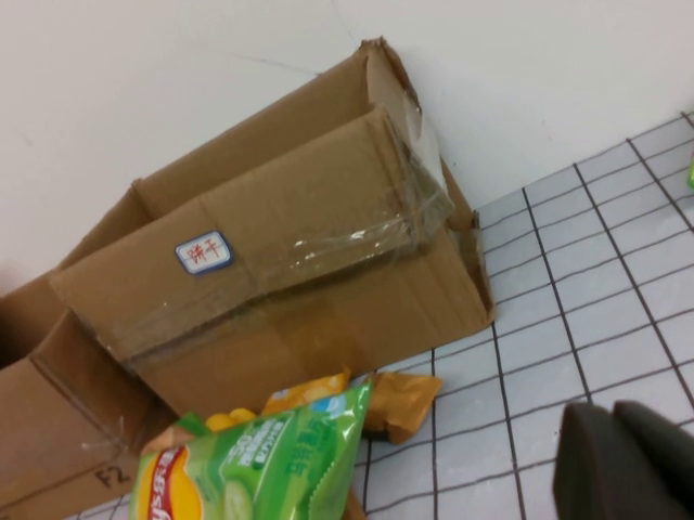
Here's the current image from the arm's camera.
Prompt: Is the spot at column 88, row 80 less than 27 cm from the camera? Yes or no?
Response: No

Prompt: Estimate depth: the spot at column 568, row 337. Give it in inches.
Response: 16.4 in

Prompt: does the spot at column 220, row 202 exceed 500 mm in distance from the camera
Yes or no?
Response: No

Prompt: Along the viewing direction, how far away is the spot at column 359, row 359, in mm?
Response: 487 mm

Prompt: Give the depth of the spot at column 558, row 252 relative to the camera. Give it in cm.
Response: 49.4 cm

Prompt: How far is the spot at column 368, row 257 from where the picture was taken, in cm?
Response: 41.6 cm

